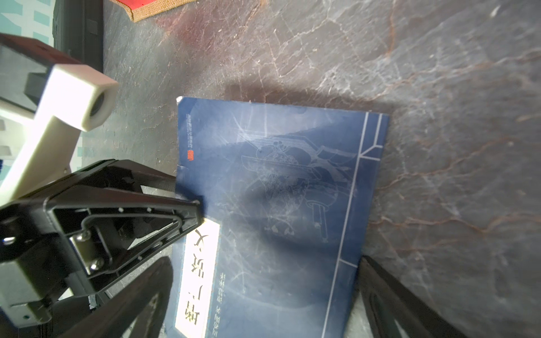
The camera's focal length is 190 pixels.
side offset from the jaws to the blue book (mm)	7 to the right
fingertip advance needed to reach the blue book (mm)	37
